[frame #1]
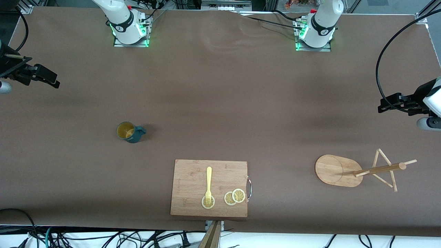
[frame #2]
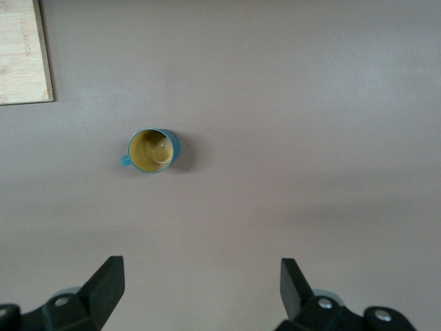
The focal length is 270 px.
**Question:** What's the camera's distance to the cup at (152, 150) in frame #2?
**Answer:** 22.3 in

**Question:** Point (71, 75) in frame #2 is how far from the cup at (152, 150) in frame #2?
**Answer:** 8.9 in

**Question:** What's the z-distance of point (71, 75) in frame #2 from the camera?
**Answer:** 21.5 in

